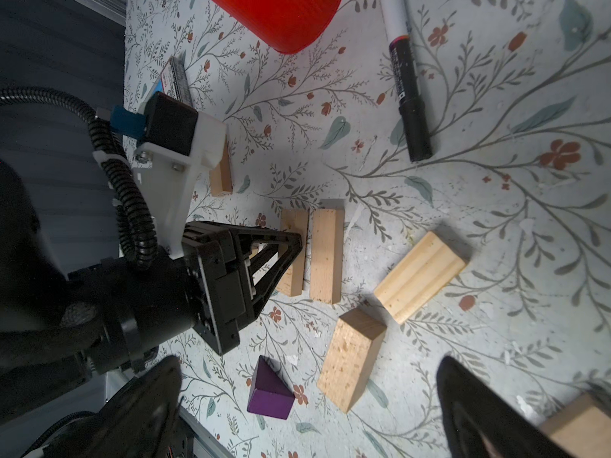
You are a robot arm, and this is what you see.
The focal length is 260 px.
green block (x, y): Not in frame.
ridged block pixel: x=418, y=276
